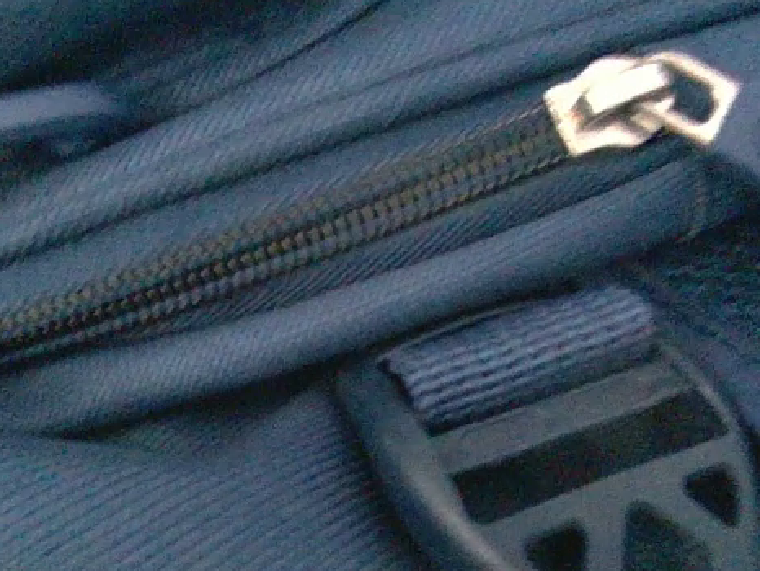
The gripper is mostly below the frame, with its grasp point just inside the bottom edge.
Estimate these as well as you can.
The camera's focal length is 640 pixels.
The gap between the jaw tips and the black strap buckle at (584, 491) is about 4 centimeters.
